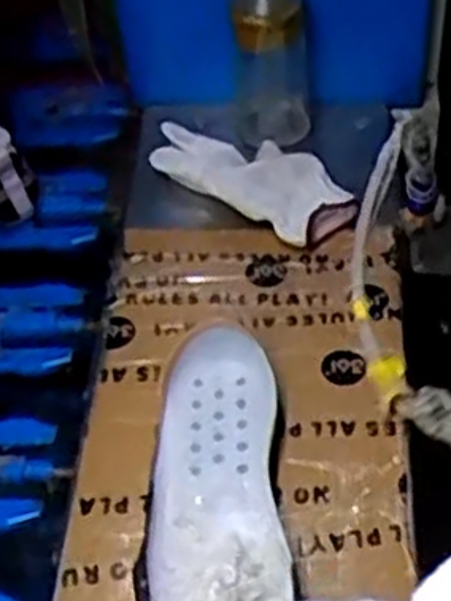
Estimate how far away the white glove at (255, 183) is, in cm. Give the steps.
Opposite edges: (162, 123), (345, 225)
Physical size ≈ 17.8 cm
Size in pixels = √((345 − 162)² + (225 − 123)²) = 210 px
Focal length ≈ 1020 px
Depth = focal length × physical size / size in pixels = 1020 × 17.8 / 210 = 86.5 cm
